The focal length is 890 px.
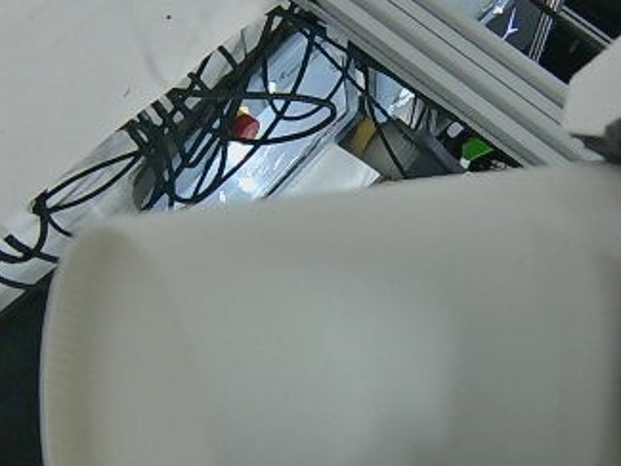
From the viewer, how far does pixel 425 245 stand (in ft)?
0.341

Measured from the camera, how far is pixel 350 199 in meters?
0.110

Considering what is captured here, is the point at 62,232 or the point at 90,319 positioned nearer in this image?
the point at 90,319

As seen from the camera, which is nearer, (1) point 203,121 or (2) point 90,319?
(2) point 90,319

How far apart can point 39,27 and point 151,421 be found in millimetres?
467

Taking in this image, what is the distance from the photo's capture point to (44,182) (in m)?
0.621

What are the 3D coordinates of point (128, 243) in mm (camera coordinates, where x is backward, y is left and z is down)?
(-102, 20, 1)

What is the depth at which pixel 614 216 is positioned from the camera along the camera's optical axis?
0.111 m

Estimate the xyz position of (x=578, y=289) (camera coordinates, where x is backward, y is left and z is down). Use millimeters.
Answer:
(-103, -32, 7)

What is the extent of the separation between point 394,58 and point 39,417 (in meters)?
0.402

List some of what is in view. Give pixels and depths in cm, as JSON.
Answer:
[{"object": "white cup", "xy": [348, 465], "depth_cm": 8.9}]

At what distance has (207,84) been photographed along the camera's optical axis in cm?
76.7

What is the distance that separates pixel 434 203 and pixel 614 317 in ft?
0.085

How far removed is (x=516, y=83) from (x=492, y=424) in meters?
0.552

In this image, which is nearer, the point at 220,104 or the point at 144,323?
the point at 144,323

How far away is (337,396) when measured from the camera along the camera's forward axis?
9.0cm

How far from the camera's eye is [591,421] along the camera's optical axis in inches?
3.85

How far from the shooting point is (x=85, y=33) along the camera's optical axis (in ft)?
1.829
